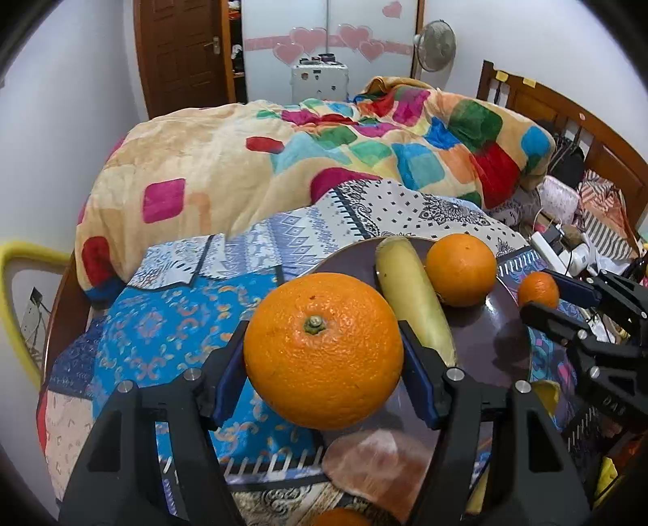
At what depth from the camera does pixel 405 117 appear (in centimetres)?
69.3

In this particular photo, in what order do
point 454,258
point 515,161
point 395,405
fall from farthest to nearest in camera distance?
1. point 515,161
2. point 454,258
3. point 395,405

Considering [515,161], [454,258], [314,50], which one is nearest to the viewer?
[454,258]

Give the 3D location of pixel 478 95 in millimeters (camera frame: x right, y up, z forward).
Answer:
(979, 1059, 1099)

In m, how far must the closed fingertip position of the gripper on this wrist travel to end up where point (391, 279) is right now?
0.069

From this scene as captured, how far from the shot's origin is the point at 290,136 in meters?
0.548

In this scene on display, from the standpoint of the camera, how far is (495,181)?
1.521 feet

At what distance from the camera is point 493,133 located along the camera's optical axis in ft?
1.504

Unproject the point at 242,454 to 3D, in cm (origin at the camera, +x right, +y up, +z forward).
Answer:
(-5.4, -12.7, 12.0)

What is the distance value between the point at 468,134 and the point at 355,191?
1.518ft

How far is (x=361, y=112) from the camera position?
81.7 cm

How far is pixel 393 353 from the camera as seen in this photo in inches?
3.24

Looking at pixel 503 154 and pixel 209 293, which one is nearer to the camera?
pixel 209 293

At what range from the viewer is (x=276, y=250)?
1.082 ft

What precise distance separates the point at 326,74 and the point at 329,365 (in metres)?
1.640

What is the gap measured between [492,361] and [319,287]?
0.522ft

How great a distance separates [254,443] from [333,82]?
5.480 ft

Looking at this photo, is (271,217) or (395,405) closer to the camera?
(395,405)

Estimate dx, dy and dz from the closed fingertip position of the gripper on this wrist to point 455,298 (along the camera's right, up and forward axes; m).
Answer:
(0.098, 0.006, 0.035)

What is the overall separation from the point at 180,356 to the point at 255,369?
13.1 cm

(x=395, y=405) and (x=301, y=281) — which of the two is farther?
(x=395, y=405)

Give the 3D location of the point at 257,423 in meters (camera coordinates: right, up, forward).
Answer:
(-0.045, -0.109, 0.137)

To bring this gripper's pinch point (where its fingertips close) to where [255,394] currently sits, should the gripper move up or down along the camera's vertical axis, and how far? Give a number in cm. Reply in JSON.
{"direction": "down", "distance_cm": 5.8}

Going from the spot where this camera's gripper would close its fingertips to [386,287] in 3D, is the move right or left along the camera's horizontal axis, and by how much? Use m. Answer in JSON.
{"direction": "right", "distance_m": 0.045}

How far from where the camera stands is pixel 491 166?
1.553 ft

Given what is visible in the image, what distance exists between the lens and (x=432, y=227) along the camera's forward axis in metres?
0.289

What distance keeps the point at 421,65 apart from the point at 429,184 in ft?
4.635
